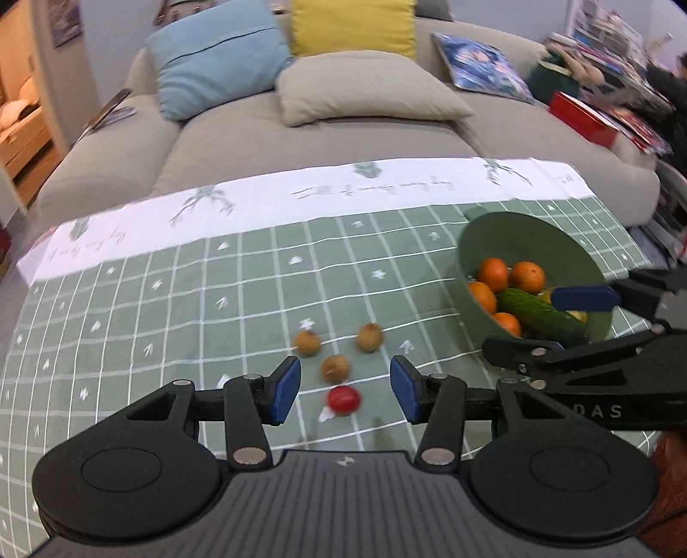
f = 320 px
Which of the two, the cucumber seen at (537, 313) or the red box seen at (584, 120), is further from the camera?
red box

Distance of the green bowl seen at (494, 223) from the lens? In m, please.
0.350

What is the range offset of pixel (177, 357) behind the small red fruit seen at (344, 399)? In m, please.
0.041

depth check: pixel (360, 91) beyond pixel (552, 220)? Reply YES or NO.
YES

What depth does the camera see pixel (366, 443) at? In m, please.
0.261

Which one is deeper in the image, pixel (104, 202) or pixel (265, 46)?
pixel (265, 46)

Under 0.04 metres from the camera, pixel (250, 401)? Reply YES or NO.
NO

